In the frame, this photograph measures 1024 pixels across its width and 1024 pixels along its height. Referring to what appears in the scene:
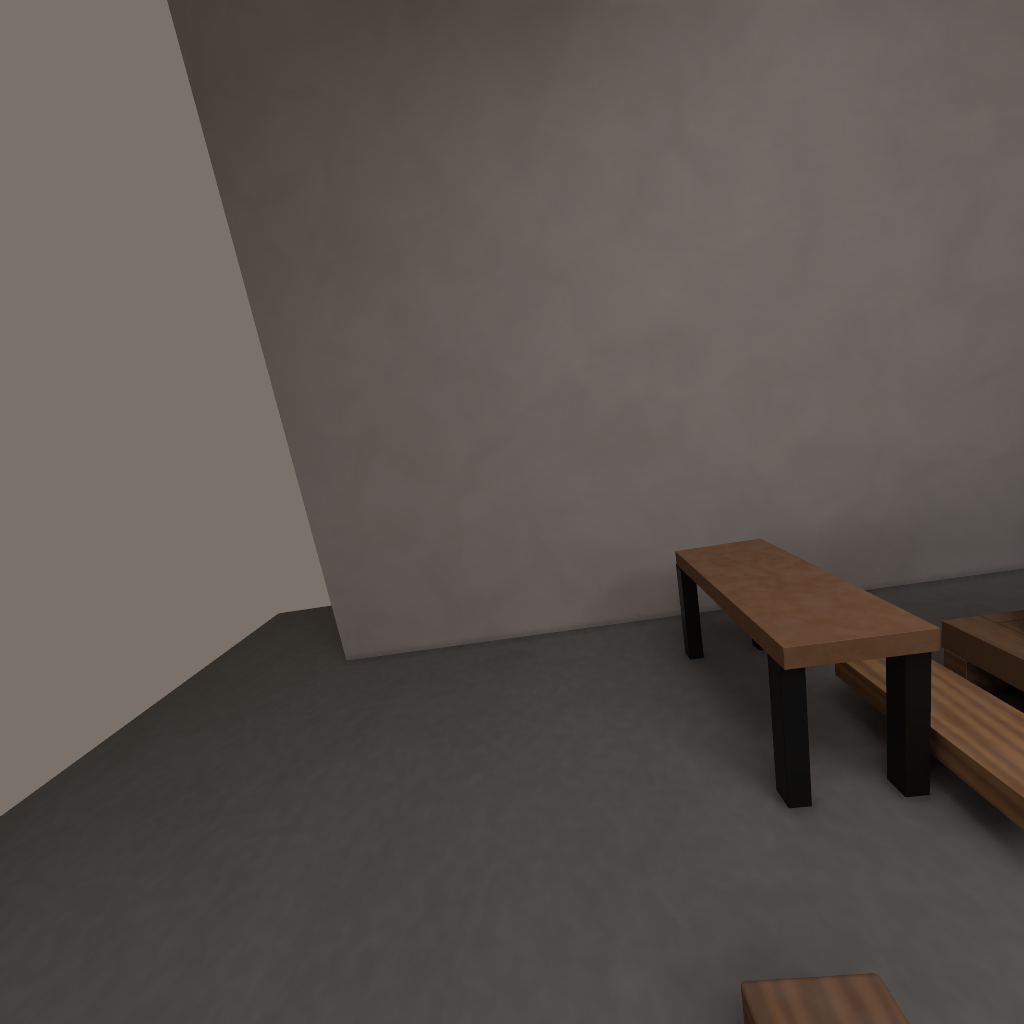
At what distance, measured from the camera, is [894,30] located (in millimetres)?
1695

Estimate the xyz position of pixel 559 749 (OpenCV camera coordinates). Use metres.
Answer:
(0.164, 0.819, 1.463)

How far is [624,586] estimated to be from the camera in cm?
221.3

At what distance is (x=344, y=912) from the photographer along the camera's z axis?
1060mm

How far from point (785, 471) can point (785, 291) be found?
81.2 cm

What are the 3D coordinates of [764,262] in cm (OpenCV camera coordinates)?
(111.9, -110.6, 188.2)

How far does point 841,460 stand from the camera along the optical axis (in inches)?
79.96

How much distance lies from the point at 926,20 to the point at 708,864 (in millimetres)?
3103

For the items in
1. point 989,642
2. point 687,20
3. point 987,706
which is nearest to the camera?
point 987,706

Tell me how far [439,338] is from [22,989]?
2358mm

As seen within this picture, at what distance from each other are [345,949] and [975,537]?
117.82 inches

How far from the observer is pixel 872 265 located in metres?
1.862

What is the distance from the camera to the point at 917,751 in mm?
1068

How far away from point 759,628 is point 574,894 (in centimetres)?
79.3

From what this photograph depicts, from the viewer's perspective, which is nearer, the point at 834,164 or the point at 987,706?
the point at 987,706

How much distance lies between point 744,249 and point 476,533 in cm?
178.5

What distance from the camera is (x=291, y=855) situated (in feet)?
4.077

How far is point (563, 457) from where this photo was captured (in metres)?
2.098

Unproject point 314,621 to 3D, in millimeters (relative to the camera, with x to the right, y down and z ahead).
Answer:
(-1430, 793, 3074)

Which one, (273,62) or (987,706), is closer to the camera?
(987,706)

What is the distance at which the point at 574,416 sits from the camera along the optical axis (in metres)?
2.056

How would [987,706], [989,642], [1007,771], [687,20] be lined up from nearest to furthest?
[1007,771], [987,706], [989,642], [687,20]

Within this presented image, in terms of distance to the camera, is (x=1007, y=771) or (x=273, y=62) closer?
(x=1007, y=771)
